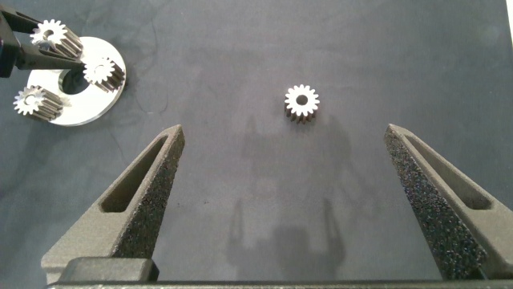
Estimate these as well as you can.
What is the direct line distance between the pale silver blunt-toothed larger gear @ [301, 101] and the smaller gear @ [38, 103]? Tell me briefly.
Roughly 33.0 centimetres.
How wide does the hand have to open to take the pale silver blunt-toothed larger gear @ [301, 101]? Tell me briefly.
Maybe 4.0 centimetres.
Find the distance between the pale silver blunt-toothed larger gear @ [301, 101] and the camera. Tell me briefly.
I'd estimate 32.6 centimetres.
